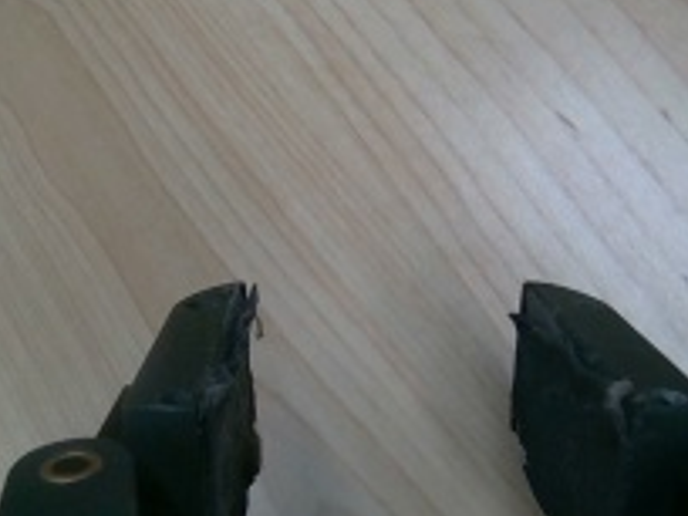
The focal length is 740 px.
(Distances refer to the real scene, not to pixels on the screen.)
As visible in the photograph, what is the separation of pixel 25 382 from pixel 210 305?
0.086 m

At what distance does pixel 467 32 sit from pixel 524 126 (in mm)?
24

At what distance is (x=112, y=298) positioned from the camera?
16.0cm

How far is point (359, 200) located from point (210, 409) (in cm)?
8.3

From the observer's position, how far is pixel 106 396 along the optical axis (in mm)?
155

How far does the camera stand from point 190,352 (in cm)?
8.3

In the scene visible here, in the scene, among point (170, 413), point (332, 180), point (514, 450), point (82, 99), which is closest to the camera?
point (170, 413)

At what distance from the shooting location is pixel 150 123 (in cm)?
16.8

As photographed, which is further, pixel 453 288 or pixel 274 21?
pixel 274 21

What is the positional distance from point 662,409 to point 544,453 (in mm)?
25

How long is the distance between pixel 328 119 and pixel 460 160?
3.0cm

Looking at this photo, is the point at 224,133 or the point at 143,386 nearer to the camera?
the point at 143,386

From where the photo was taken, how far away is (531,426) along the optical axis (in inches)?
3.78

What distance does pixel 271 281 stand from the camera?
0.150 m

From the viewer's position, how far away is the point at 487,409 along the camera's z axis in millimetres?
132

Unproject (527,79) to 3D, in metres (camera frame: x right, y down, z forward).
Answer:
(0.036, -0.035, 0.146)

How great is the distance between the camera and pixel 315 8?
0.164 meters

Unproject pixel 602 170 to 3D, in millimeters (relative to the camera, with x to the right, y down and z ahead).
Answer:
(48, -16, 138)

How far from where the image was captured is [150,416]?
0.233ft

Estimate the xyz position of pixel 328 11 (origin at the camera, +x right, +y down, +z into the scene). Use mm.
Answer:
(-3, -53, 162)

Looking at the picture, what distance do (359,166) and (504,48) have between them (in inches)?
1.45

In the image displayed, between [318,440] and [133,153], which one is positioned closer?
[318,440]

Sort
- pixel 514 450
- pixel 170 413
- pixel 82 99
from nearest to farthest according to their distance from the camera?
pixel 170 413
pixel 514 450
pixel 82 99
